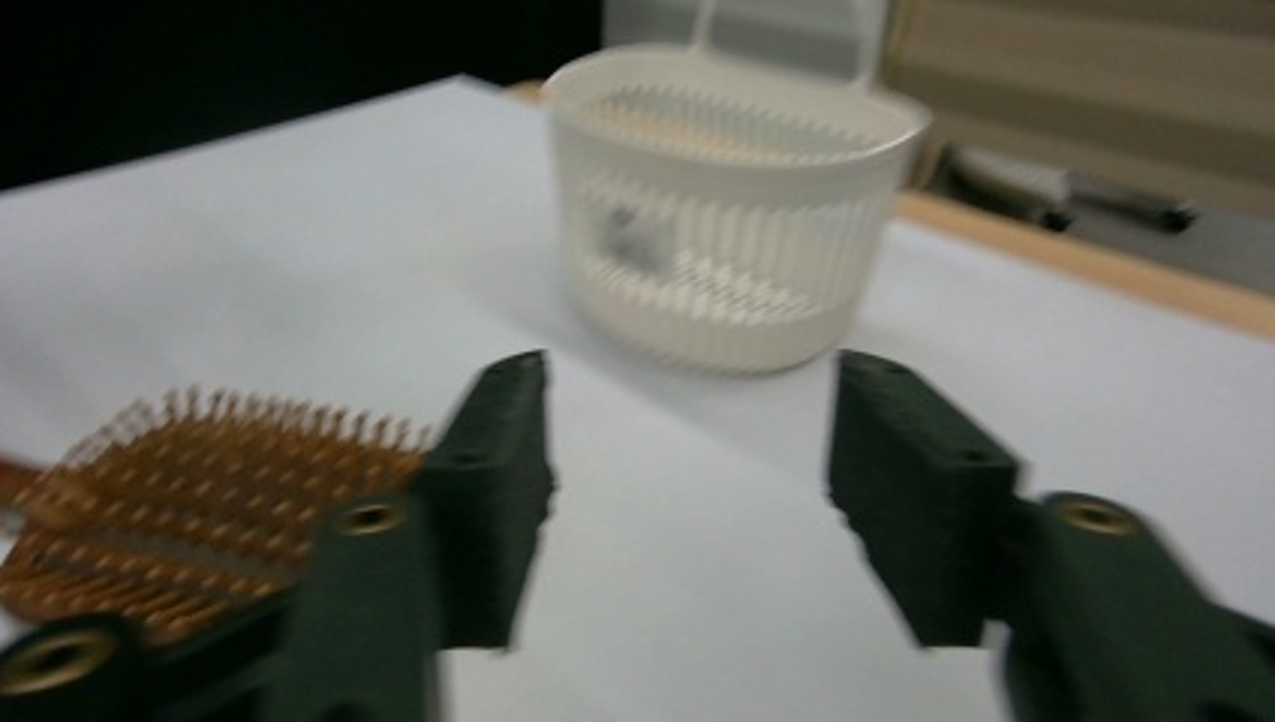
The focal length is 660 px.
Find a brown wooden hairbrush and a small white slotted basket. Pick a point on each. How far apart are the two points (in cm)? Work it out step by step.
Brown wooden hairbrush: pixel (175, 512), depth ≈ 19.7 cm
Small white slotted basket: pixel (738, 284), depth ≈ 25.4 cm
Gap across the image ≈ 19.5 cm
Depth gap = 25.4 - 19.7 = 5.7 cm
Distance = sqrt(gap across the image^2 + depth gap^2) = sqrt(19.5^2 + 5.7^2) = 20.3 cm
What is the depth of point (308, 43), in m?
1.295
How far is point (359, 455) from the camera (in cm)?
21.8
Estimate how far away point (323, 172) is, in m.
0.451
